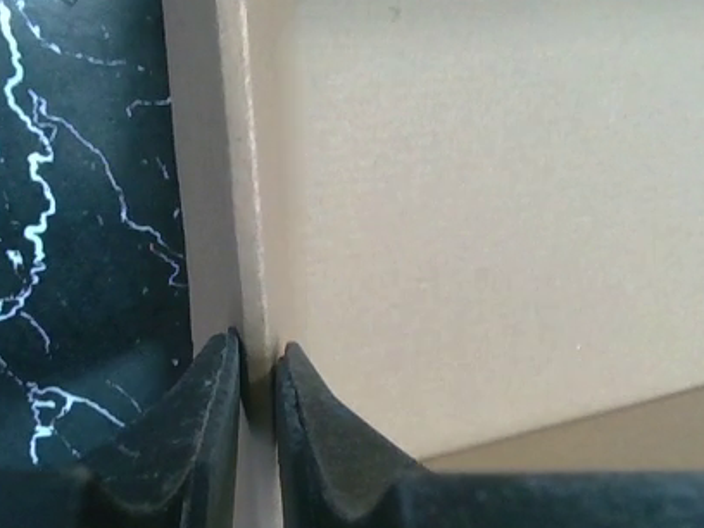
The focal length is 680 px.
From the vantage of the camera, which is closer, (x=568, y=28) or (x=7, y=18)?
(x=7, y=18)

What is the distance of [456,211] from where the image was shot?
21.5 cm

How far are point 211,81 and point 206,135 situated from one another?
0.013 m

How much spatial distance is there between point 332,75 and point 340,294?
64mm

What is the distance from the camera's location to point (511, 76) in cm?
20.9

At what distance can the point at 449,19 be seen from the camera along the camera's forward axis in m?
0.195

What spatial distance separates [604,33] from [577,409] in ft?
0.443

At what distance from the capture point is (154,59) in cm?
16.6

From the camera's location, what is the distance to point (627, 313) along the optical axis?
10.25 inches

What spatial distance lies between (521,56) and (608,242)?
0.076 meters

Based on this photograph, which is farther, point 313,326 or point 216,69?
point 313,326

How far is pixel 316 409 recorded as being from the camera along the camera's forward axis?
0.099 meters

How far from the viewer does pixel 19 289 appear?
16.6 centimetres

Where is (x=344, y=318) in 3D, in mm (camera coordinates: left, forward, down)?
(3, 210, 17)

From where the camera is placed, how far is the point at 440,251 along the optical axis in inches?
8.56

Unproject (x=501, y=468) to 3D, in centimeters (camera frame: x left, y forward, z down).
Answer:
(-5.1, 24.3, 7.1)

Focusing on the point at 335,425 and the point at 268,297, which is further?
the point at 268,297

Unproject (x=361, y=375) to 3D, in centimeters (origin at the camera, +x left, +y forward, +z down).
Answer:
(-0.3, 21.9, 3.6)

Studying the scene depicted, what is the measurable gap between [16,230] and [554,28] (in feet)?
0.540

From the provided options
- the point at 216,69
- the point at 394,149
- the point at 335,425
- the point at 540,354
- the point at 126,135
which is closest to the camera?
the point at 335,425

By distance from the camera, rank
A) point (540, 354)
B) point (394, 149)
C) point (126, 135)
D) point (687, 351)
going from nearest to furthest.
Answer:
point (126, 135) < point (394, 149) < point (540, 354) < point (687, 351)

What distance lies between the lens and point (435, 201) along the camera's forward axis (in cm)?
21.1

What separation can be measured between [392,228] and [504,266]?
4.6 cm
